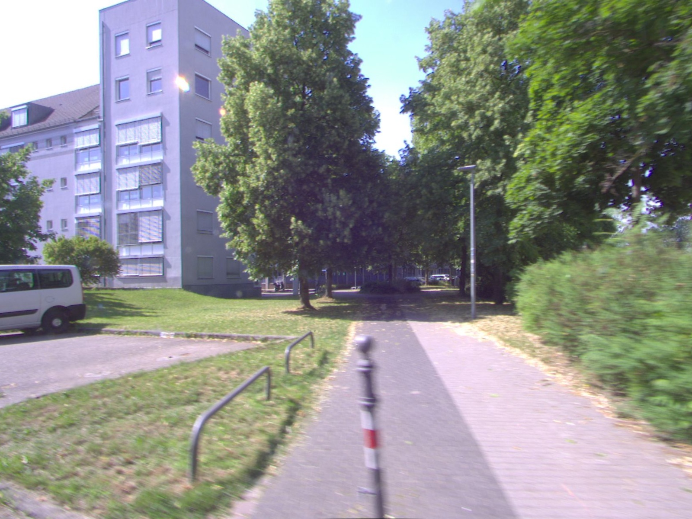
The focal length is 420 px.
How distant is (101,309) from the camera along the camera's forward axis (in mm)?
17550

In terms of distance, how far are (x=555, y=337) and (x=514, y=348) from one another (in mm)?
1906

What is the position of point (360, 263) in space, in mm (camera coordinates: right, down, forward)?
(528, 146, 15706)

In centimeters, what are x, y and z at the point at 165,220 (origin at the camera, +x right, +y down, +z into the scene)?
(-1219, -252, 2953)

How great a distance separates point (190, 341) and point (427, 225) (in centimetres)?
906

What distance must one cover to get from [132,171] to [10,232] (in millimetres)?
14087

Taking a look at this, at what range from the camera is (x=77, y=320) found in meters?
13.4

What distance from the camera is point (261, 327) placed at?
1146cm

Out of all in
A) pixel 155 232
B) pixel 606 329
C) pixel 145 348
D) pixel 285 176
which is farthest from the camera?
pixel 155 232

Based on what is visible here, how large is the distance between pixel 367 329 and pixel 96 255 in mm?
21889

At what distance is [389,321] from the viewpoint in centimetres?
1307

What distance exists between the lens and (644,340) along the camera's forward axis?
4.42 m

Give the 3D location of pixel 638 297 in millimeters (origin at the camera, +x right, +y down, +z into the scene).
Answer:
(3493, 434, 4874)

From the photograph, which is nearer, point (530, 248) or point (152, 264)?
point (530, 248)

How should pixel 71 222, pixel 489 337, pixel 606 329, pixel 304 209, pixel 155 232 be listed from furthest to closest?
pixel 71 222, pixel 155 232, pixel 304 209, pixel 489 337, pixel 606 329

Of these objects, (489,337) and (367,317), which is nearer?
(489,337)

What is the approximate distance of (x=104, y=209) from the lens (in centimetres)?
3205

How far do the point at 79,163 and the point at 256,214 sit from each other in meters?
24.6

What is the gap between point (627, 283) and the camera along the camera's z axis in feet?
16.0

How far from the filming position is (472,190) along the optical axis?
12.8 metres

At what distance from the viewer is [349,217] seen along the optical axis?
14.9m

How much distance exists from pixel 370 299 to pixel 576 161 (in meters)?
17.4

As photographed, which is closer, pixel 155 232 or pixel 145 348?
pixel 145 348
